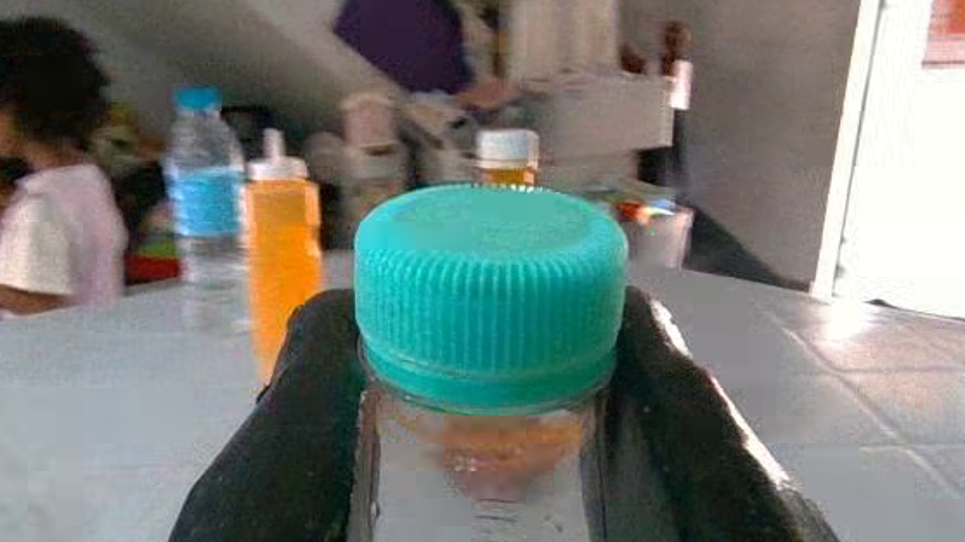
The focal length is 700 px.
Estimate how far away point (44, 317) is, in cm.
71.3
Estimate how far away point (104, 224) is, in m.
1.159
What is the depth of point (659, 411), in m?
0.067
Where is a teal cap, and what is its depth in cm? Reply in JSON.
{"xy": [491, 291], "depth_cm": 6.4}
